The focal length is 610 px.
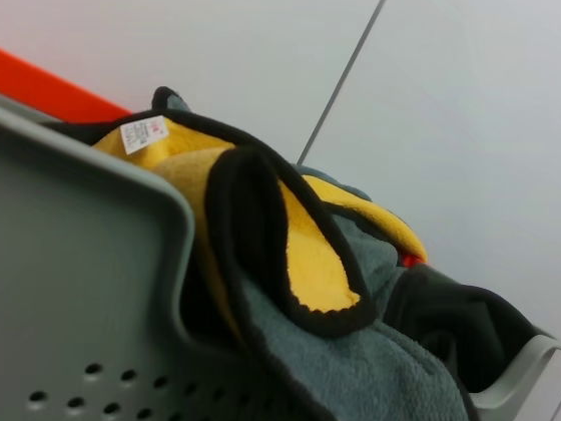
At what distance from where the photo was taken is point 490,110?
50.9 cm

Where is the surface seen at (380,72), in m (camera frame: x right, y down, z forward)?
(0.077, -0.107, 0.471)

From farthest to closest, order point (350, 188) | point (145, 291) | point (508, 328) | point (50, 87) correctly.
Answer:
1. point (350, 188)
2. point (50, 87)
3. point (508, 328)
4. point (145, 291)

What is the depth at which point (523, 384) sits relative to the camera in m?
0.280

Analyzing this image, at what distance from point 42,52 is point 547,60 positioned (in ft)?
1.293

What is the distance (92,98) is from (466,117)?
0.296m

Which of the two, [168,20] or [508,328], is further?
[168,20]

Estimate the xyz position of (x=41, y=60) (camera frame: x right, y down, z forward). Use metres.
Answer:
(-0.149, -0.094, 0.385)

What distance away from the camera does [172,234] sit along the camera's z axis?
0.159m

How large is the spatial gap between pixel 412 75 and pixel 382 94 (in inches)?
1.15

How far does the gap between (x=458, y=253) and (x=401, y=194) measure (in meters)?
0.081

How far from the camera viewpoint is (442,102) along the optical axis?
1.621ft

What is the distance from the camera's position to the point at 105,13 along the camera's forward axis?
393 millimetres

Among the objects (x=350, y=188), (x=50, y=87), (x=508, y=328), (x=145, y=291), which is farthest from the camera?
(x=350, y=188)

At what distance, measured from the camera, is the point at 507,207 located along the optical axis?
0.538 meters

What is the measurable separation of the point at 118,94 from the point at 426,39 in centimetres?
23.8

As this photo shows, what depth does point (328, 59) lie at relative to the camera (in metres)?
0.454

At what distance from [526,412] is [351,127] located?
0.342 meters

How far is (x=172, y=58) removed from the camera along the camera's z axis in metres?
0.415

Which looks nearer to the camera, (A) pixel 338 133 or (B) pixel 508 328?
(B) pixel 508 328

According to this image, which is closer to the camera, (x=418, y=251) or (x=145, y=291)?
(x=145, y=291)

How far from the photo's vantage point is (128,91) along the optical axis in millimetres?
410

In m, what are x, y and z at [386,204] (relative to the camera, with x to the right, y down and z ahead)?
(0.087, -0.005, 0.501)
